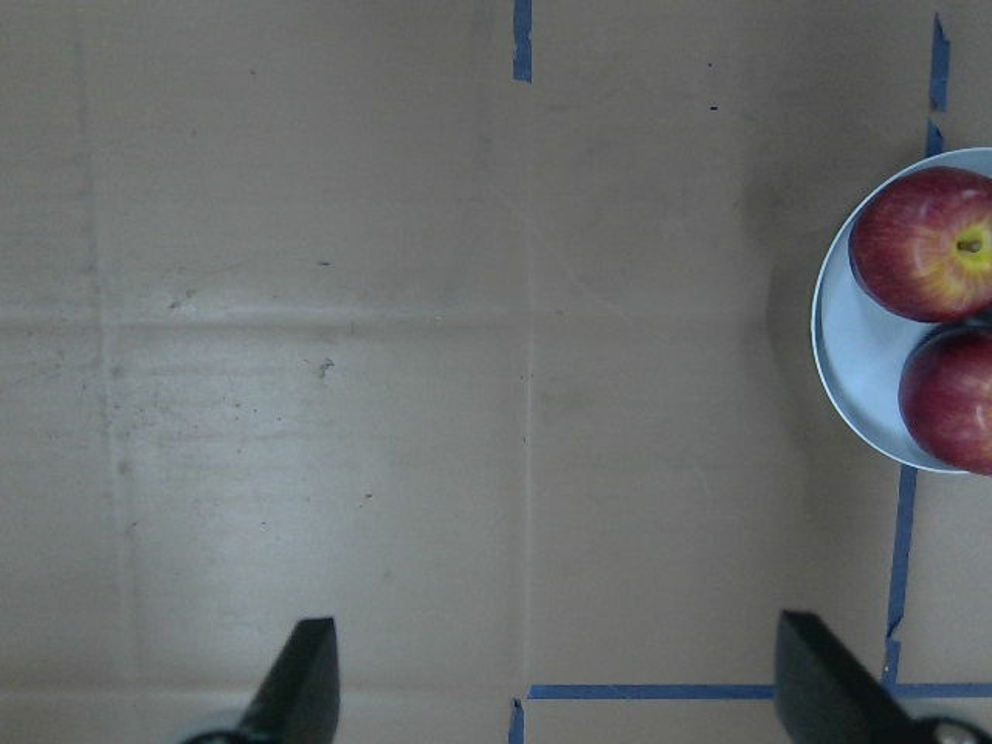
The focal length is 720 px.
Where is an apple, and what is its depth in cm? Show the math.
Location: (921, 236)
Opposite edges: (920, 171), (920, 320)
Size in the image = 320 − 171 = 149 px
Real size ≈ 7.4 cm
Distance = focal length × real size ÷ size in the image = 720 × 7.4 ÷ 149 = 35.8 cm
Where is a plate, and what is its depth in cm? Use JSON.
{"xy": [862, 344], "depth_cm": 41.5}
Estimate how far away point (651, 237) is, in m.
0.415
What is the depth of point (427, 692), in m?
0.457
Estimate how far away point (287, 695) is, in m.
0.116
